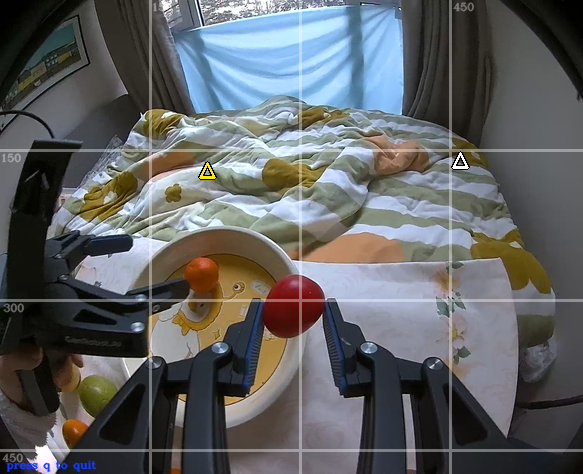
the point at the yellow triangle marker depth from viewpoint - 624 mm.
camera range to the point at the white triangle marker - 579 mm.
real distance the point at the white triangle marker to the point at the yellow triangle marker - 863 mm.
